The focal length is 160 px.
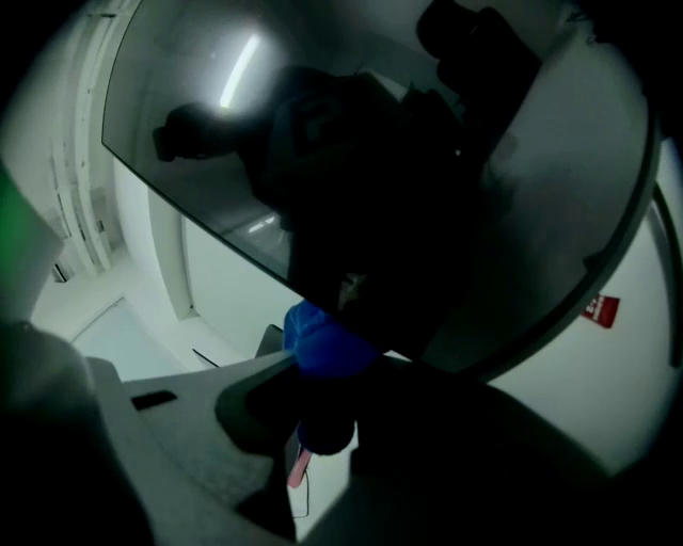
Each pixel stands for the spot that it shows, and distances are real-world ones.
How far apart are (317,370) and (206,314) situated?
1.366 meters

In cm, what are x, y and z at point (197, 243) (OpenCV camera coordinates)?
(-67.8, -13.4, 65.5)

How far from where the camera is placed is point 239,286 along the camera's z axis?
700 millimetres

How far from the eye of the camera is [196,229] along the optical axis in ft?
2.015

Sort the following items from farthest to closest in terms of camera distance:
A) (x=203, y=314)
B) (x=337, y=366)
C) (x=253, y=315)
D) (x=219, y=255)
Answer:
(x=203, y=314)
(x=253, y=315)
(x=219, y=255)
(x=337, y=366)

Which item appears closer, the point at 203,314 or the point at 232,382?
the point at 232,382

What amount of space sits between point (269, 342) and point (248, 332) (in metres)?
0.569

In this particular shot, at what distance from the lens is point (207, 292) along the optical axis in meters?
0.841

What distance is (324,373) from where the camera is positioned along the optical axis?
7.4 centimetres

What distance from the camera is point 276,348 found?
447mm

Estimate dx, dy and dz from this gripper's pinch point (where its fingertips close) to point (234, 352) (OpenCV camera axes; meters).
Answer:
(-0.789, 0.598, 0.973)

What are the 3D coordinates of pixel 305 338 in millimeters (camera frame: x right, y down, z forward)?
(-16, 39, 86)

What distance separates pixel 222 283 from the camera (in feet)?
2.402

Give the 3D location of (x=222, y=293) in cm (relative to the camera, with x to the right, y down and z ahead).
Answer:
(-61.7, 12.8, 78.1)

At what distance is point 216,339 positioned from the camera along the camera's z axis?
3.500 ft

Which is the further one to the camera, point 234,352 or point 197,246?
point 234,352

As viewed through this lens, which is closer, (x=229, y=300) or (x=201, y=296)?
(x=229, y=300)

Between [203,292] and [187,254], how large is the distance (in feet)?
0.886

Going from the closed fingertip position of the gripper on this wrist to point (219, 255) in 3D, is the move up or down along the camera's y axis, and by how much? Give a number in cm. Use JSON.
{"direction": "up", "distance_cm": 12.3}

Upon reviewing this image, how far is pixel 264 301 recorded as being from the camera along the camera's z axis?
694 millimetres

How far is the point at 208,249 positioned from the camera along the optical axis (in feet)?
2.119

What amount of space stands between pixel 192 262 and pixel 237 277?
38.7 cm

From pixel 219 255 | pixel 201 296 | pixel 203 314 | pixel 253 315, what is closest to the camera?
pixel 219 255

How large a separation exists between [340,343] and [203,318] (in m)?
1.519

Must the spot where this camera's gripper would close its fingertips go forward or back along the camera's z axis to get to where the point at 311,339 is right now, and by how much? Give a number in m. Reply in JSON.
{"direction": "back", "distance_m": 0.022}

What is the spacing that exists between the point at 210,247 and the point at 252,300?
31.7cm

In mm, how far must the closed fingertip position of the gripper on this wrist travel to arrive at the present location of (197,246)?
899
